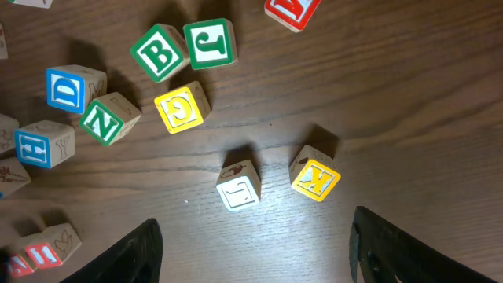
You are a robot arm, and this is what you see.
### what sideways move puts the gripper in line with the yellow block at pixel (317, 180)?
Right by 5.4 cm.

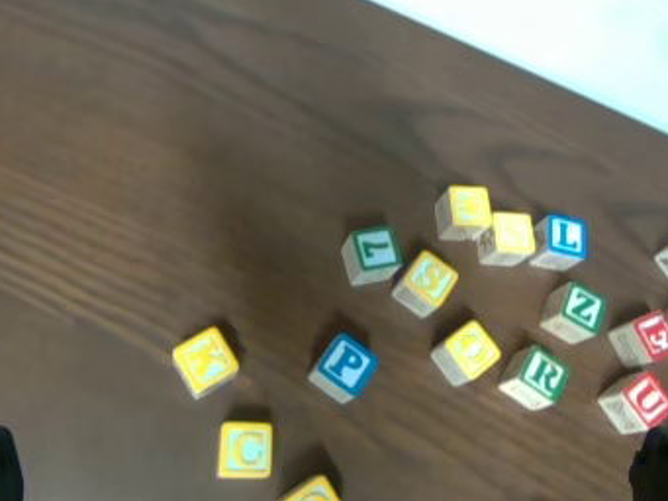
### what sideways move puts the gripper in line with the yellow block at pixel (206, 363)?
Left by 6.8 cm.

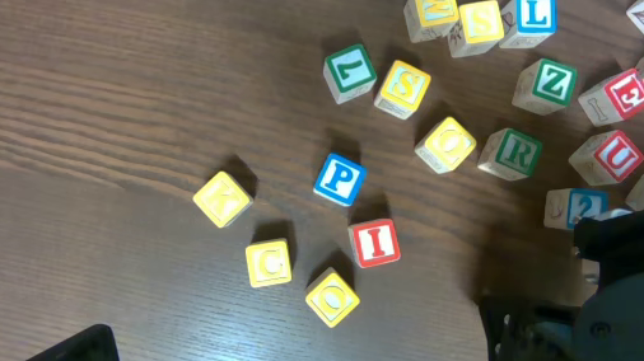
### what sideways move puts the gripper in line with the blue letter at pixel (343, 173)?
Right by 2.2 cm.

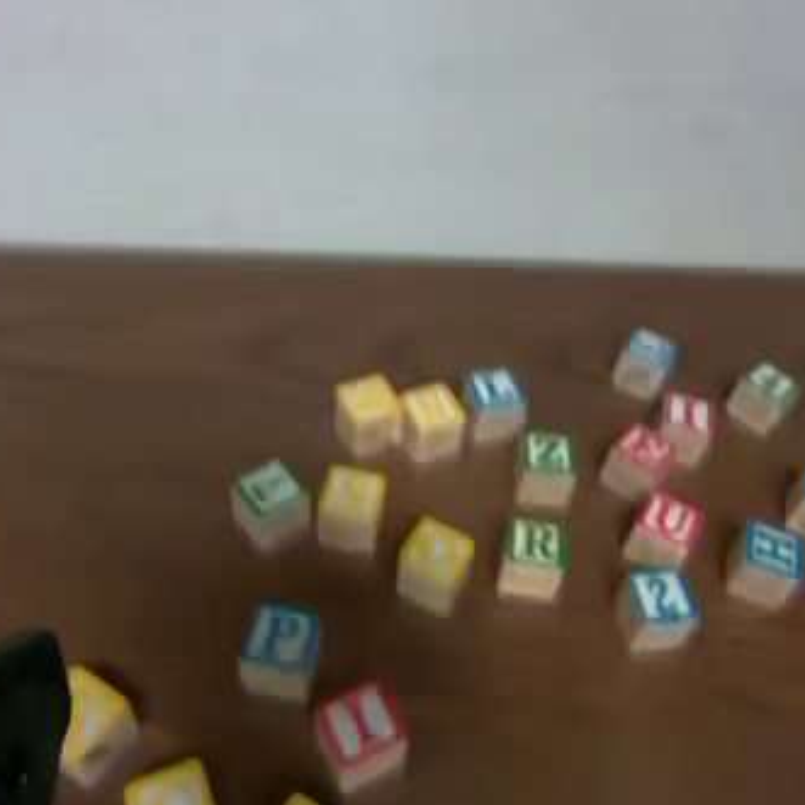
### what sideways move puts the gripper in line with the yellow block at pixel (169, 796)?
Left by 10.4 cm.

